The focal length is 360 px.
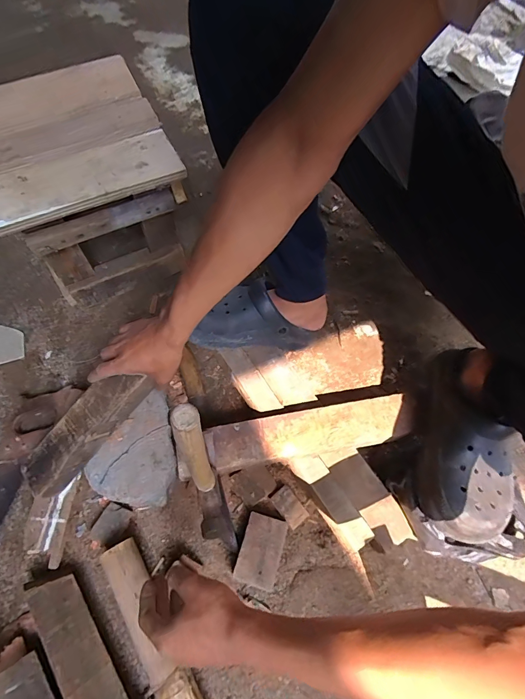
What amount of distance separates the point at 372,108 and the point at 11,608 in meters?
0.741

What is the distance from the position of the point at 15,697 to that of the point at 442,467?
60.1cm

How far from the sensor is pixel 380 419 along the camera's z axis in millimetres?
554

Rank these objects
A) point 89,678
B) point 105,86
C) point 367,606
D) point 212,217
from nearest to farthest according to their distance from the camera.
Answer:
1. point 89,678
2. point 367,606
3. point 105,86
4. point 212,217

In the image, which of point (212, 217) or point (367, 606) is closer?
point (367, 606)

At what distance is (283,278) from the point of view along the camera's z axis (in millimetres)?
564

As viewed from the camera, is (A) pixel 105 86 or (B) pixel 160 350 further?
(A) pixel 105 86

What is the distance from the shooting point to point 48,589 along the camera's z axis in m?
0.470

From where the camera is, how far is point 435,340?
0.728 m

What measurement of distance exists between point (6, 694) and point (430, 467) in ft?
1.967

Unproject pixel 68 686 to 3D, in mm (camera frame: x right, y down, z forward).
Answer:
(-239, 415, 418)

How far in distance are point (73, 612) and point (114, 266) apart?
55.7 centimetres

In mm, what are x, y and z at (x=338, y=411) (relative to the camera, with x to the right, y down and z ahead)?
(115, 97, 556)

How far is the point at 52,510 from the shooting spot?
0.515m

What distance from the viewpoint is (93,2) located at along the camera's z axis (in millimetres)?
1229

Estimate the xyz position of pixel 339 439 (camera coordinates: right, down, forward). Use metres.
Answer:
(0.113, 0.135, 0.535)

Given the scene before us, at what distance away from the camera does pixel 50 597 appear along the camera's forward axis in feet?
1.525

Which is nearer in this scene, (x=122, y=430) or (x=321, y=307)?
(x=122, y=430)

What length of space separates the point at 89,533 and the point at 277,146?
1.901 ft

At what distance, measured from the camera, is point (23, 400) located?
0.598m

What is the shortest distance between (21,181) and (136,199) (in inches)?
6.11

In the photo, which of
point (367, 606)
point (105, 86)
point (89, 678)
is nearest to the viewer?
point (89, 678)

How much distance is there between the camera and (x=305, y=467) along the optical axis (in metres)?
0.555
